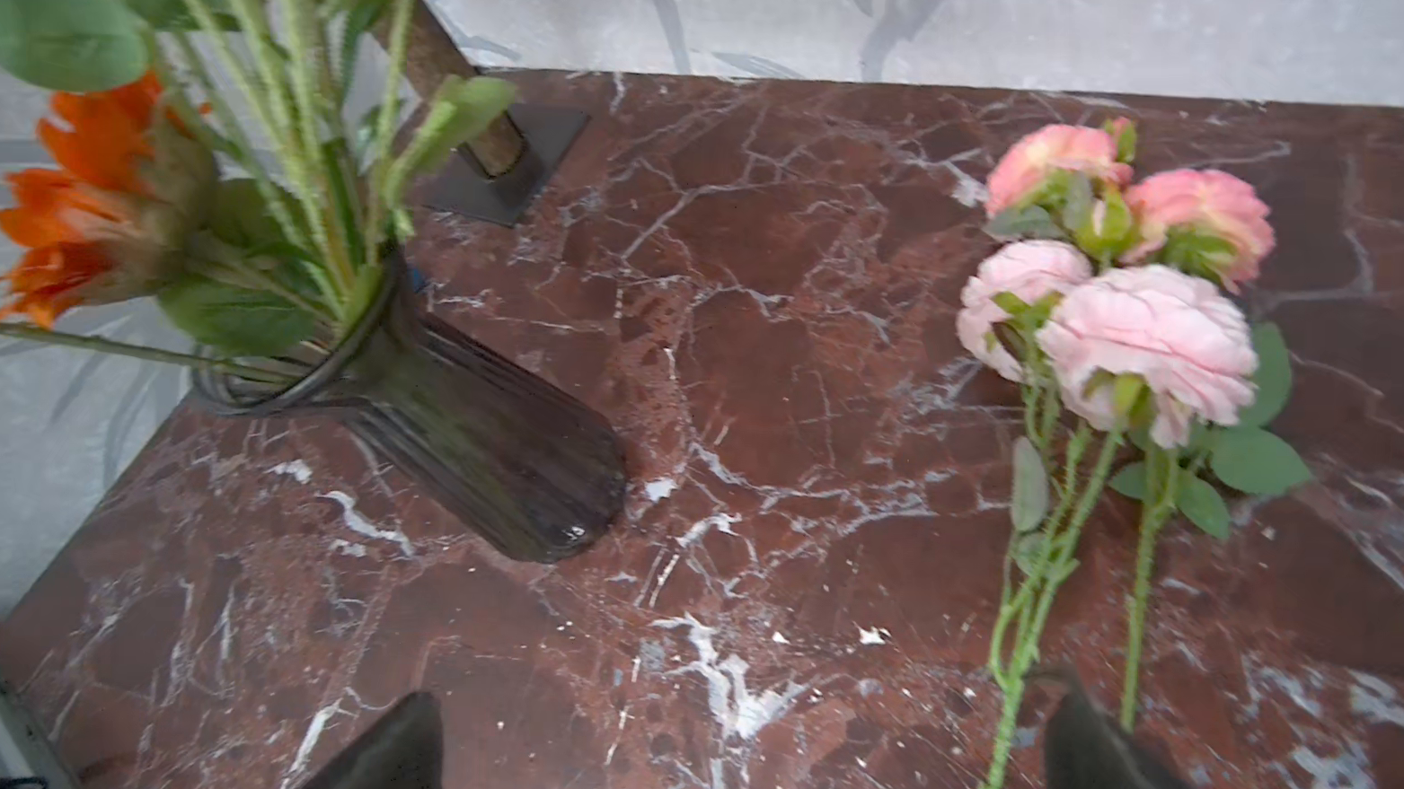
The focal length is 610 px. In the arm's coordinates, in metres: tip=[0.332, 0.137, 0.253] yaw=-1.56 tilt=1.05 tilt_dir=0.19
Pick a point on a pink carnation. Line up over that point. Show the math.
Pink carnation: at (1151, 322)
Going straight down, the gripper lands at: (894, 761)
Gap right in the image ≈ 0.130 m
Gap up in the image ≈ 0.139 m
Image right, in the arm's axes = (cos(yaw), sin(yaw)) = (cos(-1.56), sin(-1.56)) = (0.011, -1.000)
Image up, in the arm's axes = (-sin(yaw), cos(yaw)) = (1.000, 0.011)
Move = gap right × image right + gap up × image up = 0.130 × (0.011, -1.000) + 0.139 × (1.000, 0.011) = (0.140, -0.128) m
Goal = tip + move = (0.332, 0.137) + (0.140, -0.128) = (0.472, 0.009) m
Distance to move = √(0.140² + (-0.128)²) = 0.190 m
Lined up before the move (within 0.02 m)? 0.190 ≥ 0.02, so no
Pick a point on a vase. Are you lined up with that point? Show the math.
Vase: at (498, 442)
Going straight down, the gripper lands at: (894, 761)
Gap right in the image ≈ -0.173 m
Gap up in the image ≈ 0.129 m
Image right, in the arm's axes = (cos(yaw), sin(yaw)) = (cos(-1.56), sin(-1.56)) = (0.011, -1.000)
Image up, in the arm's axes = (-sin(yaw), cos(yaw)) = (1.000, 0.011)
Move = gap right × image right + gap up × image up = -0.173 × (0.011, -1.000) + 0.129 × (1.000, 0.011) = (0.127, 0.174) m
Goal = tip + move = (0.332, 0.137) + (0.127, 0.174) = (0.459, 0.311) m
Distance to move = √(0.127² + 0.174²) = 0.215 m
Lined up (within 0.02 m)? 0.215 ≥ 0.02, so no
